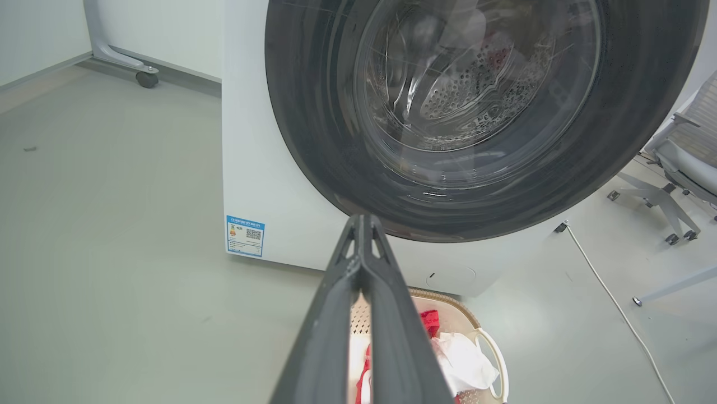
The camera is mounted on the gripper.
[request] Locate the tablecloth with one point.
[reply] This photo doesn't show any tablecloth.
[request] distance camera the basket
Answer in a sentence.
[reply] The basket sits 526 mm from the camera.
